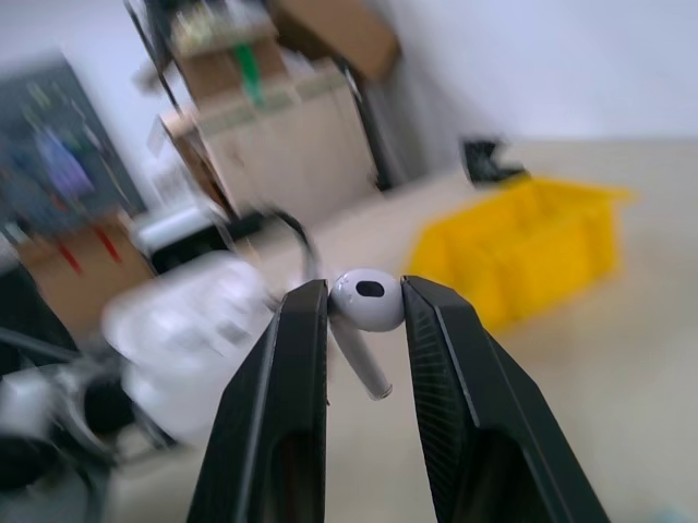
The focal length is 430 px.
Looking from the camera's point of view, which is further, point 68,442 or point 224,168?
point 224,168

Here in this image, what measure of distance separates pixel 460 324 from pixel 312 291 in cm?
3.1

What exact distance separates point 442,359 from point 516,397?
0.040 feet

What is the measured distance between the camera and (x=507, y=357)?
0.07 meters

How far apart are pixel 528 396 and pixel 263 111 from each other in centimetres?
113.1

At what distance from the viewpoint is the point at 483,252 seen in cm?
45.8

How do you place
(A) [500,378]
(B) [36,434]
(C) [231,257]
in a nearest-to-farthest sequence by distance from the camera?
(A) [500,378] < (C) [231,257] < (B) [36,434]

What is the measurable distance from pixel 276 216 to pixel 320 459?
0.659 ft

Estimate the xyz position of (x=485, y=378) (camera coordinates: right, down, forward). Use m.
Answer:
(0.021, 0.018, 0.063)

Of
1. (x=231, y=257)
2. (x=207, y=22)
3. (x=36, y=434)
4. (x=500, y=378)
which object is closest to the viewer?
(x=500, y=378)

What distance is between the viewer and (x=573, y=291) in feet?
1.22

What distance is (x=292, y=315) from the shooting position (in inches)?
3.00

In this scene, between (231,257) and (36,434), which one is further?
(36,434)

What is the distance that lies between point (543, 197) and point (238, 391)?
475mm

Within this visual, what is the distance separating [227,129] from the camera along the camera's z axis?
3.500 feet

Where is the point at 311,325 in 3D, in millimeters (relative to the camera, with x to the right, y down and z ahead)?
(-5, 11, 74)

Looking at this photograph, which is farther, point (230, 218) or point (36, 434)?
point (36, 434)

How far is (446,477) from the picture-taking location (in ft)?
0.22

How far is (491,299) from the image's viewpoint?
0.34m

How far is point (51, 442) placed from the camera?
12.12 inches

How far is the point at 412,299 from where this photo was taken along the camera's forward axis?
90mm

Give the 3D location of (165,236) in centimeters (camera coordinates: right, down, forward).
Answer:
(-9.3, -1.2, 22.5)

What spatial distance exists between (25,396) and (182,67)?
0.93m
